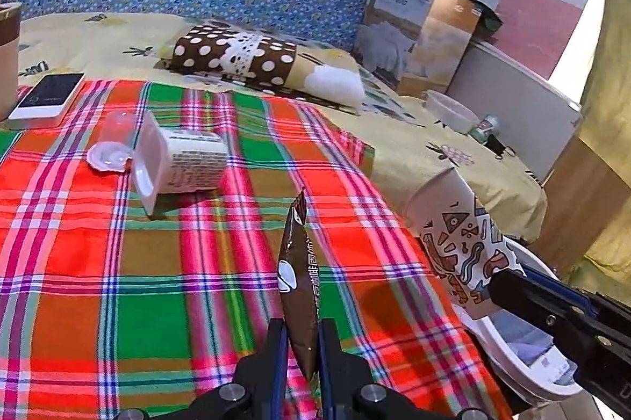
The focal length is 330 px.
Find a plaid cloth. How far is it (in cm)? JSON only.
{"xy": [38, 308], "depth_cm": 13.6}
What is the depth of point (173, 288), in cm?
18.2
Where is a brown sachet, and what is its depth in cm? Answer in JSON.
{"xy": [298, 262], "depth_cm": 12.1}
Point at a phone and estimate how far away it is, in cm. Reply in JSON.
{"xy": [44, 107], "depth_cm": 24.5}
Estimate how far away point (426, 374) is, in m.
0.195
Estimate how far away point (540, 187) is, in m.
0.877
